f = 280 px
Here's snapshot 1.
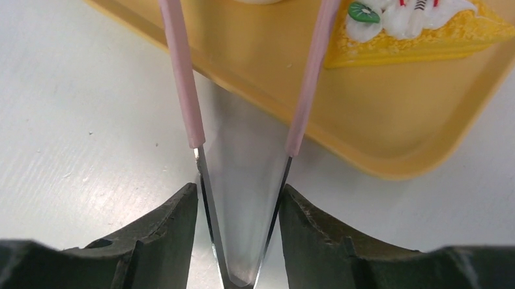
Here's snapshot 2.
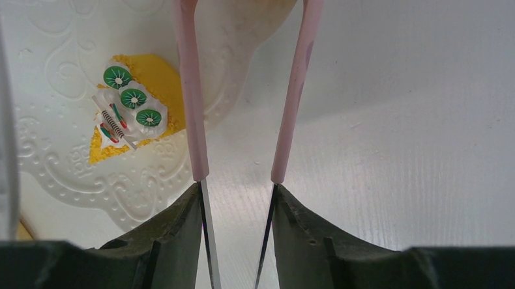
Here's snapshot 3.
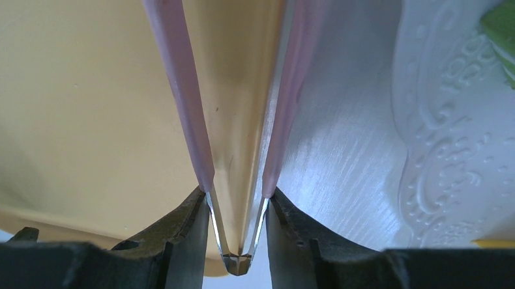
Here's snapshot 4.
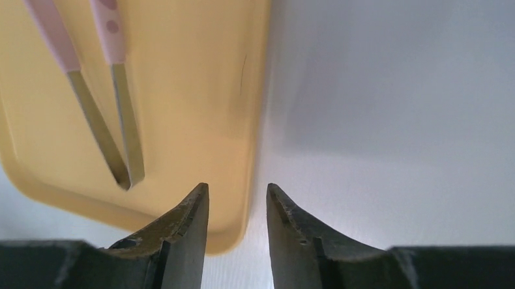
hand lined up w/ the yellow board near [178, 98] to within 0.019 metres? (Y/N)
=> N
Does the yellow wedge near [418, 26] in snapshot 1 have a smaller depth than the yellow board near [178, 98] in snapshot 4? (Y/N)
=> Y
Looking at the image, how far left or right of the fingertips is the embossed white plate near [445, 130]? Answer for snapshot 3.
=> Right: 0.080 metres
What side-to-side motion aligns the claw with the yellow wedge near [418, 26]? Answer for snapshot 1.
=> Right: 0.070 metres
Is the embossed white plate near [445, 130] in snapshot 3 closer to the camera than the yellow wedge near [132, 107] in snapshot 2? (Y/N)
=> Y
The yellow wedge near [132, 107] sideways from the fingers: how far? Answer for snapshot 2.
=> Left: 0.057 metres
